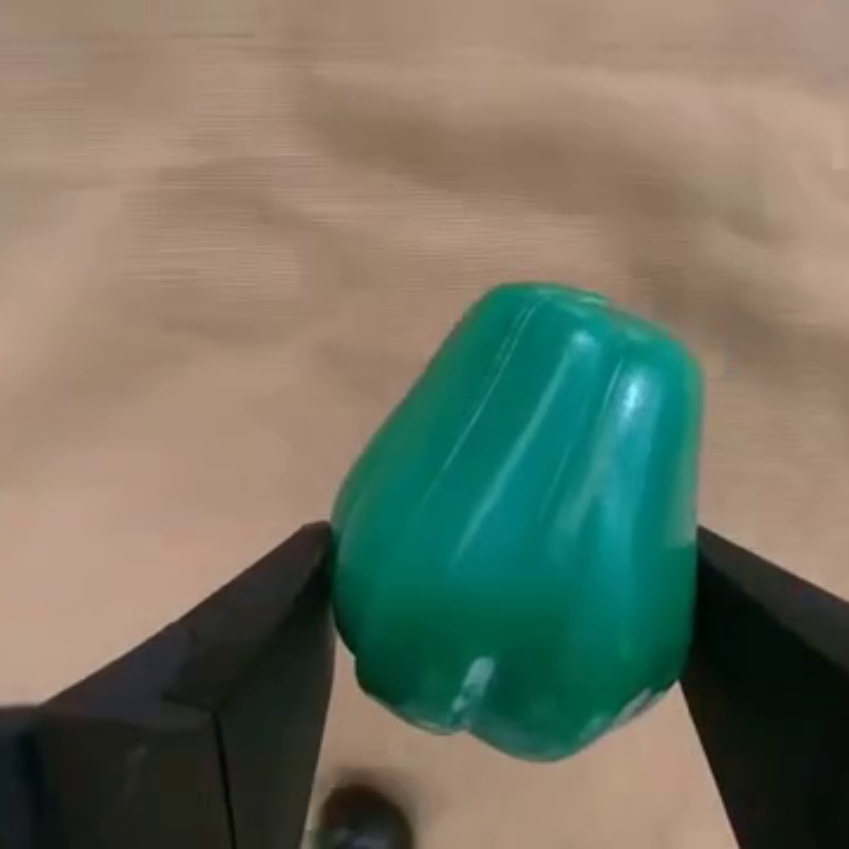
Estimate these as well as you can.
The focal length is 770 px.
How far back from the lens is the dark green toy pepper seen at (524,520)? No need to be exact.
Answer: Estimated at 8 cm.
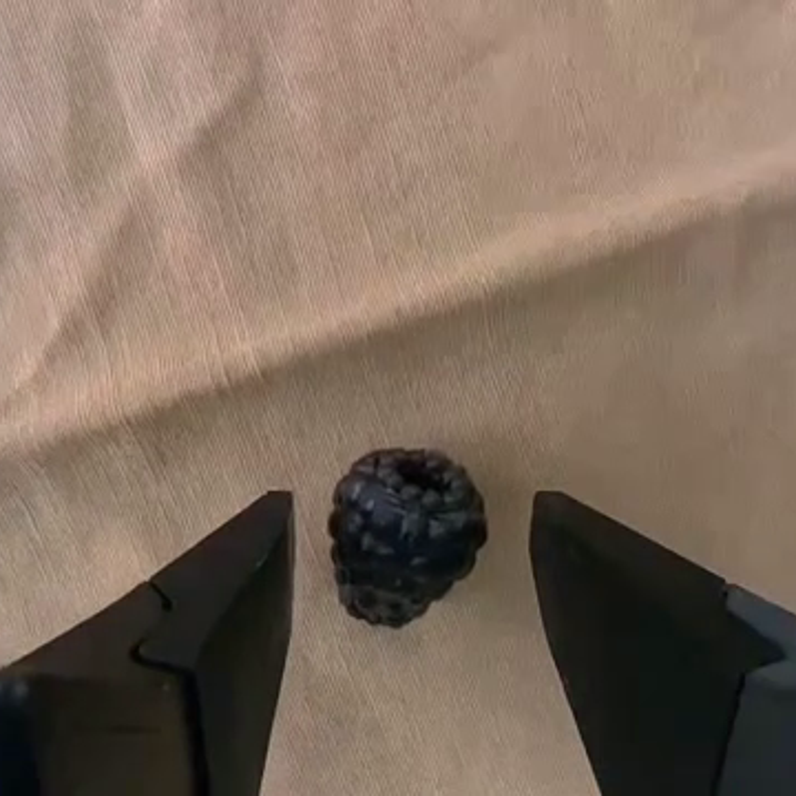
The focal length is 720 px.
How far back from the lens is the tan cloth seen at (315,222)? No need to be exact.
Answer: Estimated at 11 cm.
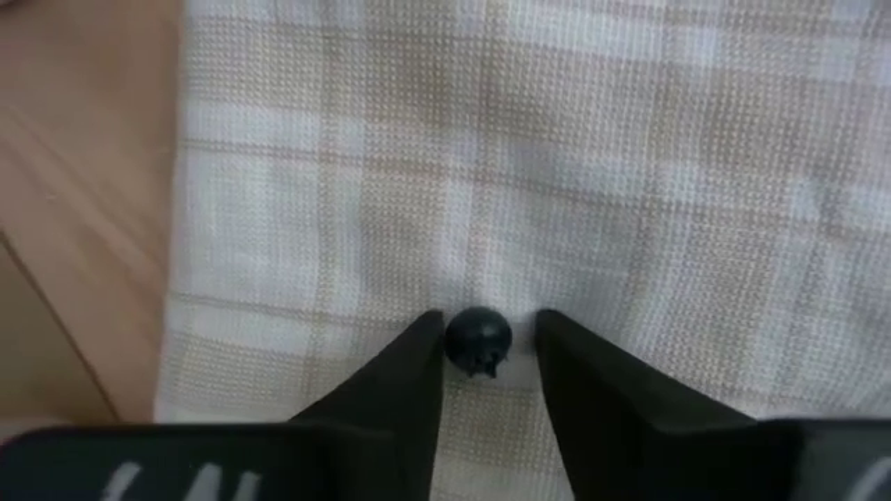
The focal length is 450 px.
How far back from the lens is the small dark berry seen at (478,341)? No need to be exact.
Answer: Estimated at 10 cm.
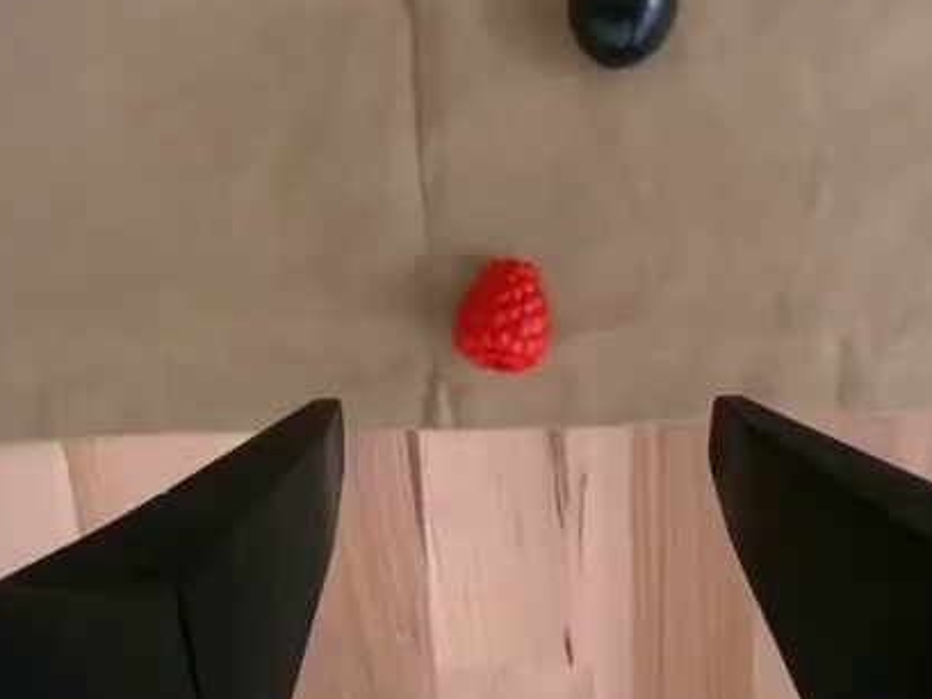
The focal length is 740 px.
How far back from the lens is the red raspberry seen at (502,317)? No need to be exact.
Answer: Estimated at 17 cm.
